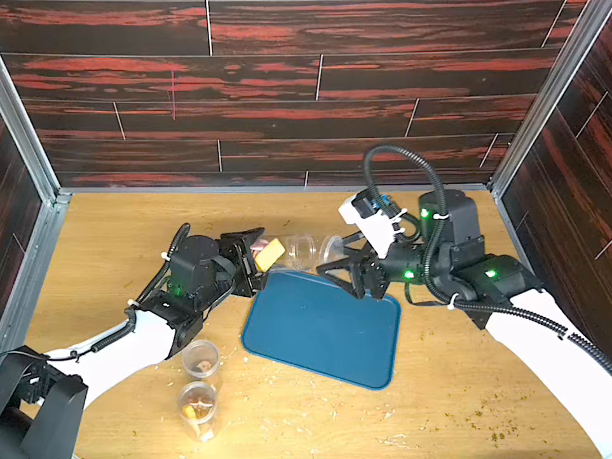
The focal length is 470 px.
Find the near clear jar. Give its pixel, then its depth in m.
(198, 402), 0.791 m
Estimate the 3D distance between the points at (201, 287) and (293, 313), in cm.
36.3
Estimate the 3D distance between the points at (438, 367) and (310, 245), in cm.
39.0
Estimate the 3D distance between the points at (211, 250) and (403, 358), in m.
0.501
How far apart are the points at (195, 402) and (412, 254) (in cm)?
43.8
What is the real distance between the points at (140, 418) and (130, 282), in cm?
30.5
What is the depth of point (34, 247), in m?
1.170
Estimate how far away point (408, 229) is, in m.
0.637
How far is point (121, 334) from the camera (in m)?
0.571
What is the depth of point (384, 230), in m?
0.638
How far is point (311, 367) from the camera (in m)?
0.907
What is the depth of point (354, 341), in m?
0.947
